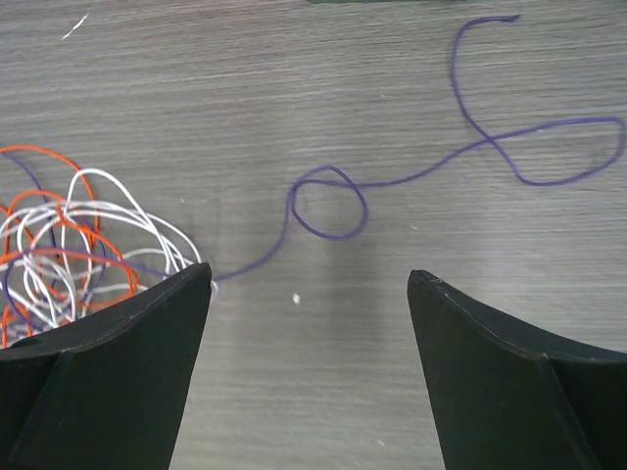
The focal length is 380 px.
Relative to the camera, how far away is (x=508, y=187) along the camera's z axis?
0.22m

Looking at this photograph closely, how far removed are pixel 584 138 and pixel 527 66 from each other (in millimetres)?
52

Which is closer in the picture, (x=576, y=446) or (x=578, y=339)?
(x=576, y=446)

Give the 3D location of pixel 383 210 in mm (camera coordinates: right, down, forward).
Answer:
(40, -14, 227)

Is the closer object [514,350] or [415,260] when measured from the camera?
[514,350]

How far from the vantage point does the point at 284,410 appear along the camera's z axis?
0.751ft

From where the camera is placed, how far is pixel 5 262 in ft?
0.85

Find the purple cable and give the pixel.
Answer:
(293, 202)

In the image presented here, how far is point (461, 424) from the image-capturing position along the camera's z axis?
0.10m

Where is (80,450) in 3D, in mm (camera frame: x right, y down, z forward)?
(-45, 42, 73)

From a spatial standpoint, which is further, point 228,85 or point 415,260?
point 228,85

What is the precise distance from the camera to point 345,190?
231 mm

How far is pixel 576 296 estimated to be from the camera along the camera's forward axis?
0.21 m

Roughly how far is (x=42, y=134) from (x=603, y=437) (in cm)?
32.3

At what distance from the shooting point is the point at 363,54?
0.23m

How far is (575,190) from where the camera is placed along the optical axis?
21.3 centimetres

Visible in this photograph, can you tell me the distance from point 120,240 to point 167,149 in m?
0.07

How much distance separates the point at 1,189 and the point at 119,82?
11.2cm
